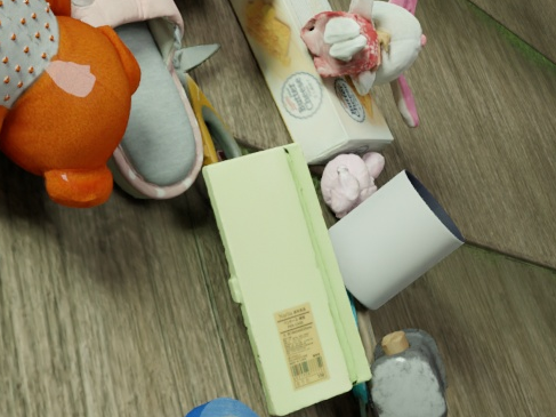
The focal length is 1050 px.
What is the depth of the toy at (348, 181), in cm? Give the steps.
Opposite edges: (323, 200), (382, 154)
Real span ~ 7.0 cm
Span in the image = sqrt((382 - 323)**2 + (200 - 154)**2) = 75 px
Distance from the camera = focal length * real span / span in the image = 1050 * 7.0 / 75 = 98.0 cm
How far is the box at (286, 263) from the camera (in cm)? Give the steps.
Opposite edges: (246, 155), (322, 401)
Real span ~ 19.3 cm
Span in the image = sqrt((322 - 246)**2 + (401 - 155)**2) = 257 px
Distance from the camera = focal length * real span / span in the image = 1050 * 19.3 / 257 = 78.9 cm
